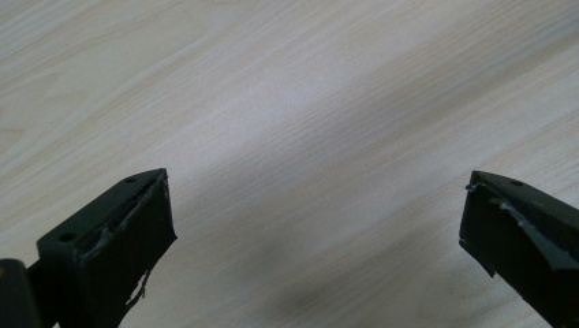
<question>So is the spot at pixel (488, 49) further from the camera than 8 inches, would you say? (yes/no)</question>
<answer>No</answer>
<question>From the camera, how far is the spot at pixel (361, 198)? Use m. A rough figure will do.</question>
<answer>About 0.13 metres.</answer>
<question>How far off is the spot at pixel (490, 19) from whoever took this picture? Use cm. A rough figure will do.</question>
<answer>That's 13 centimetres.</answer>
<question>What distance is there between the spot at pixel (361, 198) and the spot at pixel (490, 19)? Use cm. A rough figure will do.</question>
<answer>It's about 10 centimetres.</answer>
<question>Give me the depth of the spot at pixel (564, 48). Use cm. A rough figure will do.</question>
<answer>Its depth is about 13 centimetres.</answer>
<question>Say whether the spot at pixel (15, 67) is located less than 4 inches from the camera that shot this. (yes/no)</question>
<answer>No</answer>
